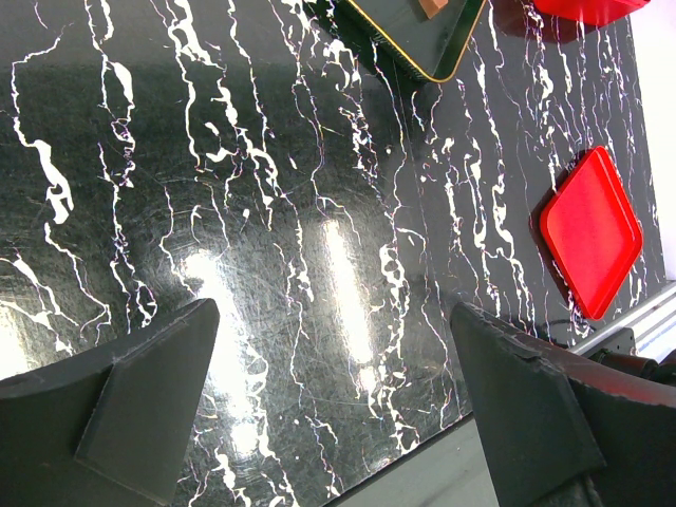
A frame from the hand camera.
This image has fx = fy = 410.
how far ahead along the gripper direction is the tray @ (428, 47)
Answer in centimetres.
35.4 cm.
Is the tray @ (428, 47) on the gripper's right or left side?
Right.
